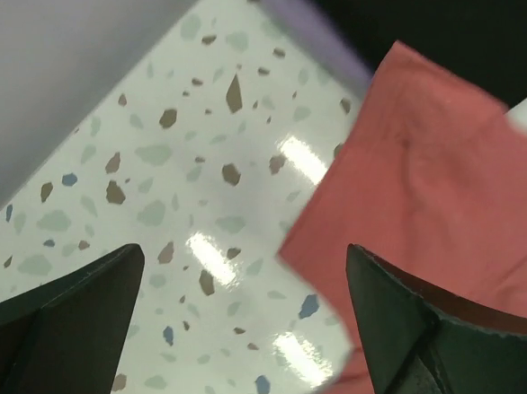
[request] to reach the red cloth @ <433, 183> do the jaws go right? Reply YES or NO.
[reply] YES
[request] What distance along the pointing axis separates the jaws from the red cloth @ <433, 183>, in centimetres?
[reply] Something like 10.1 cm.
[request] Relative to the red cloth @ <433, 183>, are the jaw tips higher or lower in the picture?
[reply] In the picture, the jaw tips appear lower than the red cloth @ <433, 183>.
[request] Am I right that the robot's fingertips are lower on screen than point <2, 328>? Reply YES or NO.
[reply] NO.
